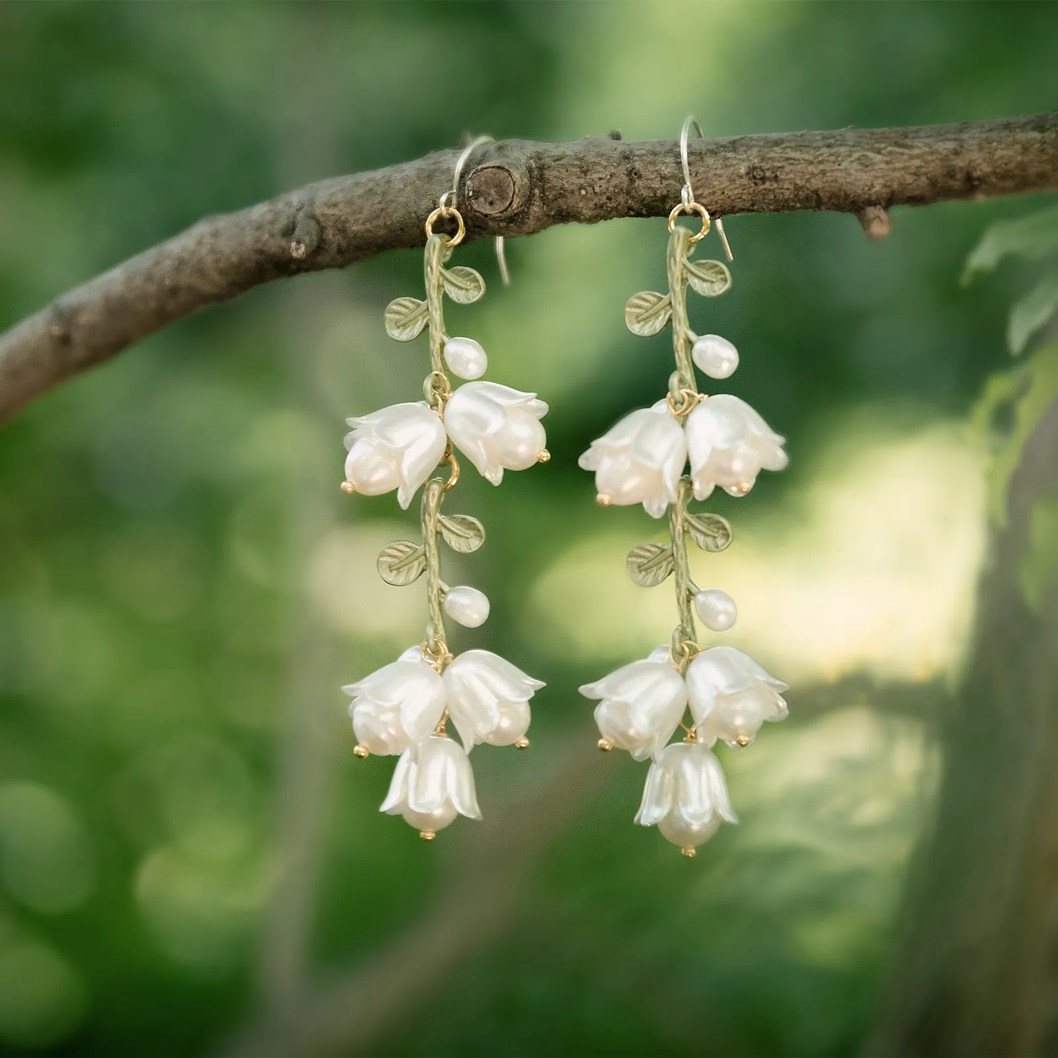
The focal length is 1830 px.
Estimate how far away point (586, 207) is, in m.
0.20
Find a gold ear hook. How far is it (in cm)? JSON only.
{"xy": [689, 190], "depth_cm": 19.5}
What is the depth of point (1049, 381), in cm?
23.1
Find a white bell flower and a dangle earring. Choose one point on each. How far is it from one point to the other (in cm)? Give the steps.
White bell flower: at (639, 705), depth ≈ 19.2 cm
Dangle earring: at (664, 488), depth ≈ 18.9 cm
Gap in the image plane ≈ 2.3 cm
Depth gap = 19.2 - 18.9 = 0.3 cm
Straight-line distance = √(gap in the image plane² + depth gap²) = √(2.3² + 0.3²) = 2.3 cm
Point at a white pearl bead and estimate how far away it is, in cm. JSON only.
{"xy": [688, 830], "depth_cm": 19.5}
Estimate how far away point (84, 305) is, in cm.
23.3
